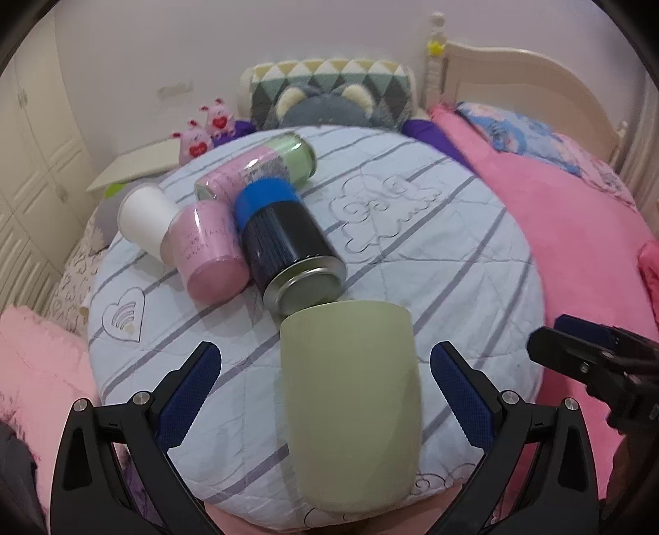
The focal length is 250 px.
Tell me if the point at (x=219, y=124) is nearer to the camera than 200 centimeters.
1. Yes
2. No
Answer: 1
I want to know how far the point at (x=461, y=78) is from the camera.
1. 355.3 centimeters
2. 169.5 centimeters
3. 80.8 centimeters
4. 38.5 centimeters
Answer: 3
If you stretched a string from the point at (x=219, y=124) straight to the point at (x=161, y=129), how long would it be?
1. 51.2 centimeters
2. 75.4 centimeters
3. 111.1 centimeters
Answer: 2
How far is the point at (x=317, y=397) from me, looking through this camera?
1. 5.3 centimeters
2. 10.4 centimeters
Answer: 2
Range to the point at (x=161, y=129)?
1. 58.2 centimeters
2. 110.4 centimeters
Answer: 2
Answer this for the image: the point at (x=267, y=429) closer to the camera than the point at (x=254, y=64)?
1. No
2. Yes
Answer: 2
